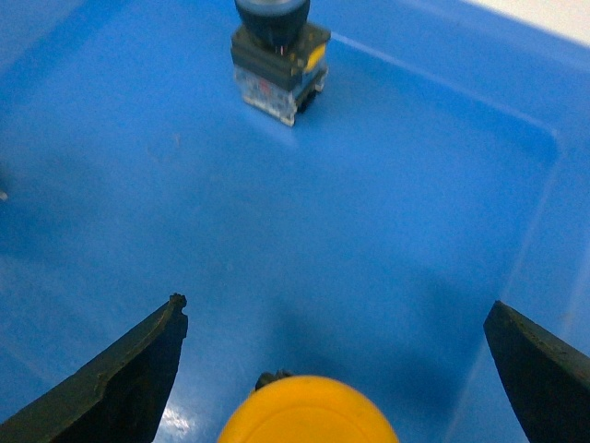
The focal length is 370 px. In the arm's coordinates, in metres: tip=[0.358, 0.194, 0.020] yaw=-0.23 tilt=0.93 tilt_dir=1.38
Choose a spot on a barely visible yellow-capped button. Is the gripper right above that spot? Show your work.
Barely visible yellow-capped button: at (301, 408)
Spot straight below the gripper: (329, 337)
Offset right in the image ~ -0.007 m
Offset up in the image ~ -0.022 m
Image right, in the arm's axes = (cos(yaw), sin(yaw)) = (cos(-0.23), sin(-0.23)) = (0.974, -0.228)
Image up, in the arm's axes = (-sin(yaw), cos(yaw)) = (0.228, 0.974)
Move = offset right * image right + offset up * image up = -0.007 * (0.974, -0.228) + (-0.022) * (0.228, 0.974) = (-0.012, -0.020) m
Goal = tip + move = (0.358, 0.194) + (-0.012, -0.020) = (0.346, 0.174) m
Length of the move = sqrt((-0.012)**2 + (-0.020)**2) = 0.023 m
Lined up (within 0.02 m)? 0.023 >= 0.02, so no
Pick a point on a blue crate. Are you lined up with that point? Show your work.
Blue crate: at (345, 245)
Spot straight below the gripper: (329, 337)
Offset right in the image ~ 0.007 m
Offset up in the image ~ 0.040 m
Image right, in the arm's axes = (cos(yaw), sin(yaw)) = (cos(-0.23), sin(-0.23)) = (0.974, -0.228)
Image up, in the arm's axes = (-sin(yaw), cos(yaw)) = (0.228, 0.974)
Move = offset right * image right + offset up * image up = 0.007 * (0.974, -0.228) + 0.040 * (0.228, 0.974) = (0.016, 0.037) m
Goal = tip + move = (0.358, 0.194) + (0.016, 0.037) = (0.374, 0.231) m
Length of the move = sqrt(0.016**2 + 0.037**2) = 0.040 m
Lined up (within 0.02 m)? 0.040 >= 0.02, so no
